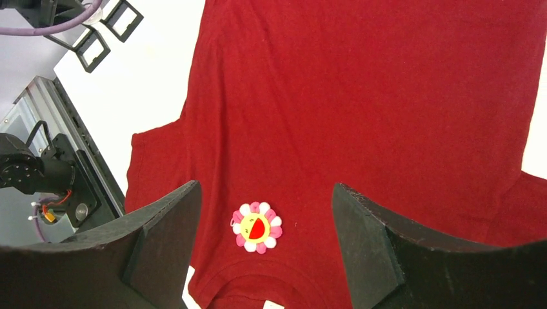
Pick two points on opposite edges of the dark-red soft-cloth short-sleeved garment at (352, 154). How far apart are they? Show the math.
Physical size ≈ 54.8 cm
Edge pixels: (132, 154), (522, 154)
Apparent size = 522 - 132 = 390 px
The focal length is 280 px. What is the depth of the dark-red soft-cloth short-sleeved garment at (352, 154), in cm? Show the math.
Distance = focal length · physical size / apparent size = 280 · 54.8 / 390 = 39.3 cm
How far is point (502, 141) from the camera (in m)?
0.31
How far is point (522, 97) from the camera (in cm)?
30.9
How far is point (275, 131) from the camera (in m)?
0.41
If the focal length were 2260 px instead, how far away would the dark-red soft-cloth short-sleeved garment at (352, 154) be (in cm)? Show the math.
Distance = focal length · physical size / apparent size = 2260 · 54.8 / 390 = 317.6 cm
